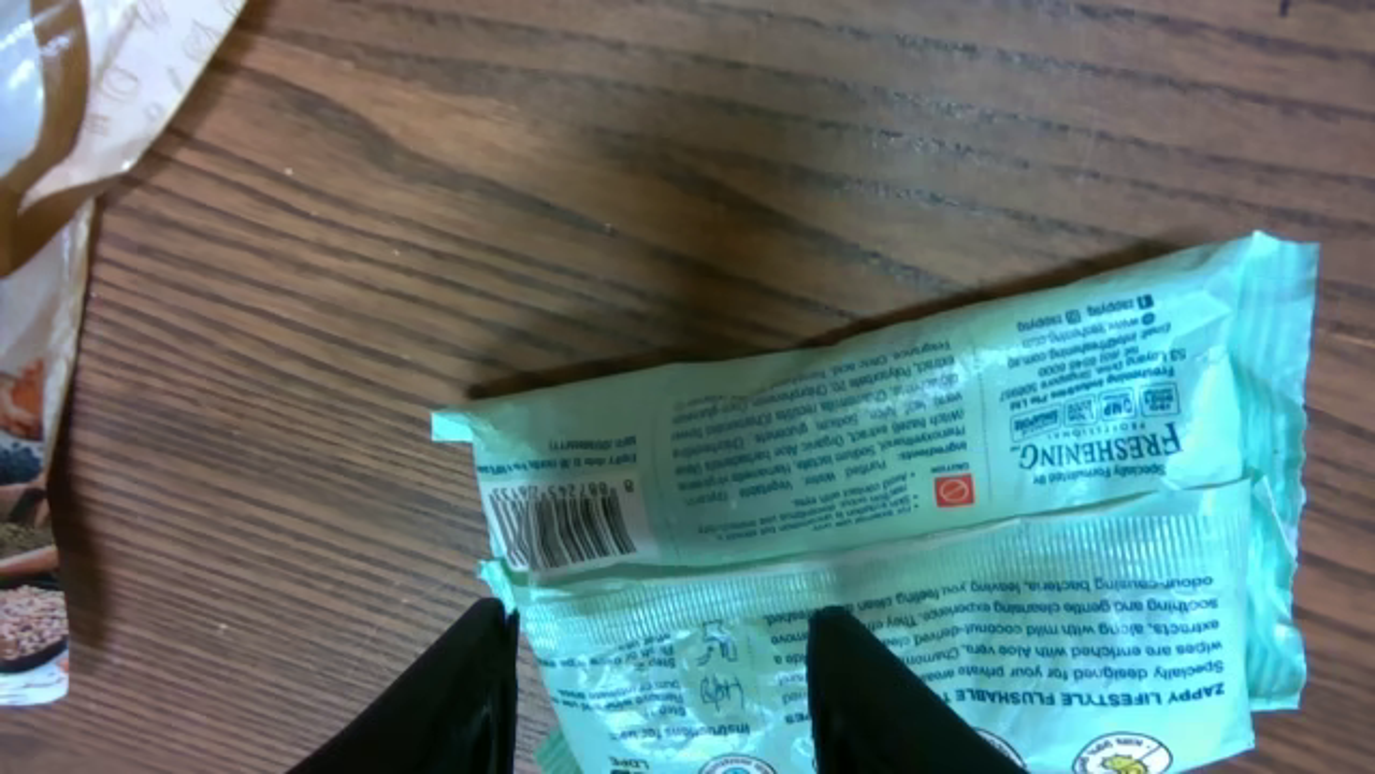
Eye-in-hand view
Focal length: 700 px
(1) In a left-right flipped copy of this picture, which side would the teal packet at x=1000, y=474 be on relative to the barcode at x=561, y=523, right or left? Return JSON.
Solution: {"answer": "left"}
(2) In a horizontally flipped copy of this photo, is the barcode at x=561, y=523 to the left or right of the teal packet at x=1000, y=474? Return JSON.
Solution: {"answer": "right"}
